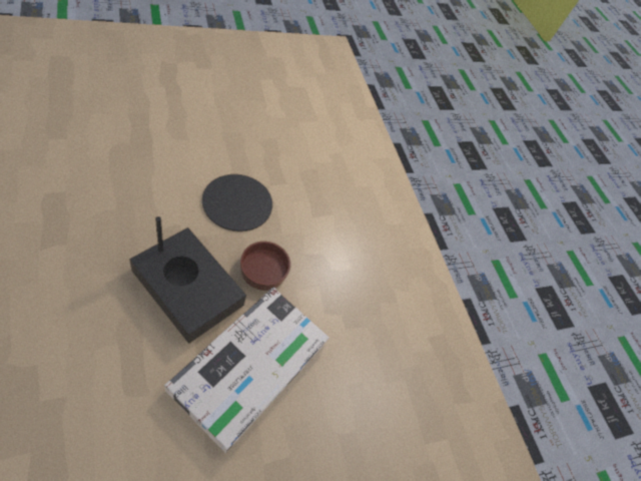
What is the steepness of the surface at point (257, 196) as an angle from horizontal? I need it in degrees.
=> approximately 0°
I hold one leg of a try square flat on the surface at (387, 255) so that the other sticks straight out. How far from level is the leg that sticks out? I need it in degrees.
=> approximately 90°
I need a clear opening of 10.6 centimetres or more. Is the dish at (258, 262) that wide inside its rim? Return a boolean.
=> false
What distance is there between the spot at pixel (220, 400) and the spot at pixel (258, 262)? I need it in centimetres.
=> approximately 16.8 centimetres
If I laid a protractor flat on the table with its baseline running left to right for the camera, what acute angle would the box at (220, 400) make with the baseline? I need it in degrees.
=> approximately 50°
